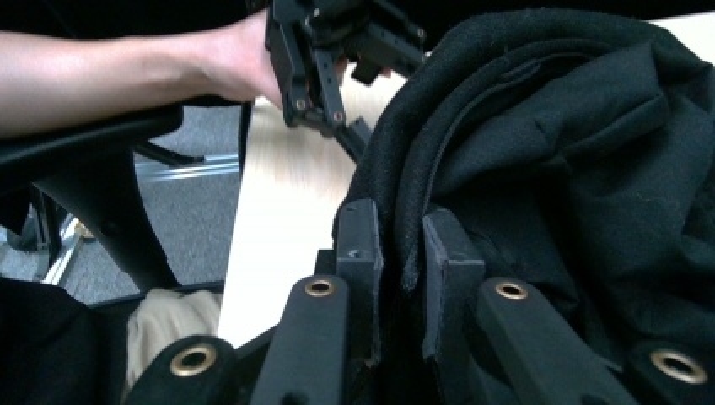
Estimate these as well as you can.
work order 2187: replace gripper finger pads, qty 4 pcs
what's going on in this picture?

a black gripper is pinching a bunched-up piece of dark fabric on a light wood table, while a person's arm reaches in with another black mechanism at the top.

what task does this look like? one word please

folding

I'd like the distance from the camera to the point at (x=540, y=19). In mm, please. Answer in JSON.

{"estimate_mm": 111}

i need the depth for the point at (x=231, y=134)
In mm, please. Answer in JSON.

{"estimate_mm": 1322}

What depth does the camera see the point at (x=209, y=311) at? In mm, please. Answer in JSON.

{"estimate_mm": 357}

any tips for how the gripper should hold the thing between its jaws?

pinch firmly, don't snag it

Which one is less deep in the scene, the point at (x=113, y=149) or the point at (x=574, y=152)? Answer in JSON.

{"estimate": "point at (x=574, y=152)"}

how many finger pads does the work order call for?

it calls for 4 pcs.

